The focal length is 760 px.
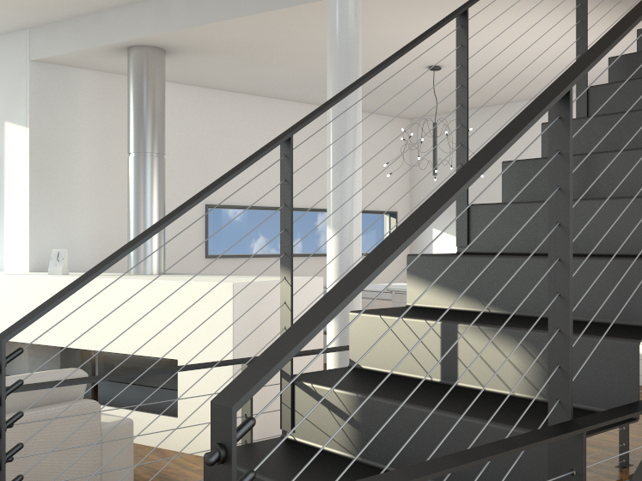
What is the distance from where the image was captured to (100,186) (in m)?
5.29

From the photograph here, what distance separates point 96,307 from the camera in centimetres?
416

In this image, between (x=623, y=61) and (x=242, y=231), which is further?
(x=242, y=231)

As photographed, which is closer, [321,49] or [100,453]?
[100,453]

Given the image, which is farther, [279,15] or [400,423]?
[279,15]

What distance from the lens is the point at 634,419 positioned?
155 centimetres

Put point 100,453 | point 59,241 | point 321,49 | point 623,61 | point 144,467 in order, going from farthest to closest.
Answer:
point 59,241
point 321,49
point 144,467
point 623,61
point 100,453

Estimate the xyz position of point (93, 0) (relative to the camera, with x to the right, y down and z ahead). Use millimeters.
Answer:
(-1283, -1357, 4397)

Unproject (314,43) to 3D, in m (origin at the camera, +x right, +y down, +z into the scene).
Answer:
(-0.03, -1.15, 4.47)

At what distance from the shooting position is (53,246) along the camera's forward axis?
16.7 ft

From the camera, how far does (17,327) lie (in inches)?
64.2

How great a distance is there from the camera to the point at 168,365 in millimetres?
3857

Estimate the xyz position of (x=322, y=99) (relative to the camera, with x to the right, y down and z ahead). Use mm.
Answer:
(16, -1148, 6204)

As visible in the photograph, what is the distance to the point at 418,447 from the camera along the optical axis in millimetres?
1707

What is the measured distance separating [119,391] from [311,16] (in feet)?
7.20

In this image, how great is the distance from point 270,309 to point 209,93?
8.30ft

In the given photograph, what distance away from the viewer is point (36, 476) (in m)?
2.69

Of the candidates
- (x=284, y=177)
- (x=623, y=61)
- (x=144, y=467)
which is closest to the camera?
(x=284, y=177)

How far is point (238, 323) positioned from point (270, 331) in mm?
247

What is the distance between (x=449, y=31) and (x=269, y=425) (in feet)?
7.60

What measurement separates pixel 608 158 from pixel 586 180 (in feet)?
0.34

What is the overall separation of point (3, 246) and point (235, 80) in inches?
76.0

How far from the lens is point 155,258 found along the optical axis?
4594 mm
